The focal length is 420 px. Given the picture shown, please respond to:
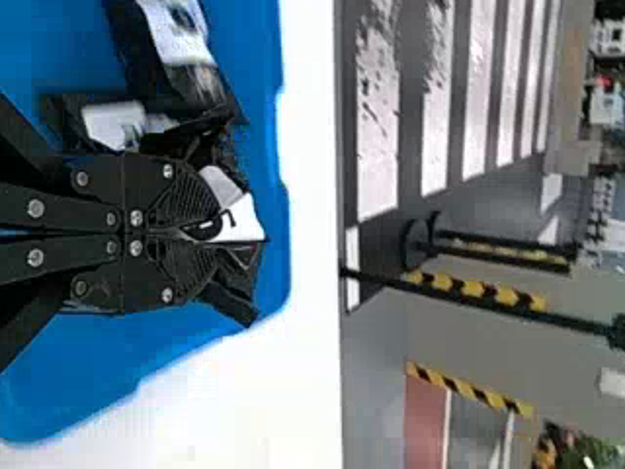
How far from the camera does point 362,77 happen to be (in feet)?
6.23

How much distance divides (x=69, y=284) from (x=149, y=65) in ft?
0.65

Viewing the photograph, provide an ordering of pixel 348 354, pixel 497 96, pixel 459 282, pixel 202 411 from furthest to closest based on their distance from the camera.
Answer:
pixel 497 96 > pixel 459 282 > pixel 348 354 > pixel 202 411

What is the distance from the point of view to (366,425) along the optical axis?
2.45 m

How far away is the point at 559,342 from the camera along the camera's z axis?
6.850ft

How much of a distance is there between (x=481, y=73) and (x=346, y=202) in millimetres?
1985

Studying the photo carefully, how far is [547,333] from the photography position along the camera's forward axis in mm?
2117

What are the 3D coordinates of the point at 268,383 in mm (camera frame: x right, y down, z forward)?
(-52, 183, 523)

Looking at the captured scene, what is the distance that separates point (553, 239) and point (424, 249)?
20.428 feet

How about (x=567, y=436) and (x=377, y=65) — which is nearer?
(x=377, y=65)

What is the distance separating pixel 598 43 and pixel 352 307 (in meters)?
7.96

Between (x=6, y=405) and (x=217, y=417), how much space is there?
25.5 centimetres

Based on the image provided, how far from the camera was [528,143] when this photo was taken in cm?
474.6

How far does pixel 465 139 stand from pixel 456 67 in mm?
565

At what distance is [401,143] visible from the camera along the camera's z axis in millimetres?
2297

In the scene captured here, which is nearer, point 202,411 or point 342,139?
point 202,411

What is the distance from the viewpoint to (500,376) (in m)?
2.33

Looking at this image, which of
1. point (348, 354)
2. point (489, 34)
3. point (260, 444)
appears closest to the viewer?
point (260, 444)

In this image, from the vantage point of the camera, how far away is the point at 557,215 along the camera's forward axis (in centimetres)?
752.4

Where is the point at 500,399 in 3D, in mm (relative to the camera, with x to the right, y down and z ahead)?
(1097, 964, 2362)

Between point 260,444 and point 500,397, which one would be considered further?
point 500,397

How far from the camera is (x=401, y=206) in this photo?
7.926ft

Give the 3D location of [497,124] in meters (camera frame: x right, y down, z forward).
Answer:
(1.660, -0.995, 3.650)
